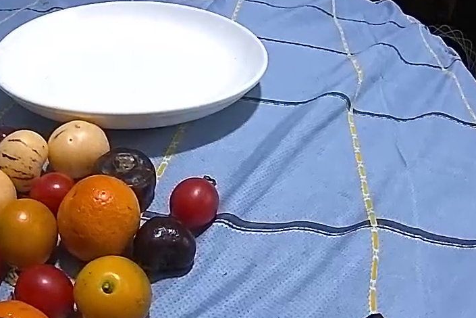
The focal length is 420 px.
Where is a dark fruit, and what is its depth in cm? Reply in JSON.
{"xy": [163, 247], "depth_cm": 21.3}
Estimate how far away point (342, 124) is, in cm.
34.8
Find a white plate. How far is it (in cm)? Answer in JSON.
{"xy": [115, 63], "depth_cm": 39.1}
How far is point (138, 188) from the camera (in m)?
0.25
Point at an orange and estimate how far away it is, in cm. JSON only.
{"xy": [100, 210], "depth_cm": 20.4}
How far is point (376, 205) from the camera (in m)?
0.27
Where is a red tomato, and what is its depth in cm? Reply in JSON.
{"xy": [44, 286], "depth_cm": 18.6}
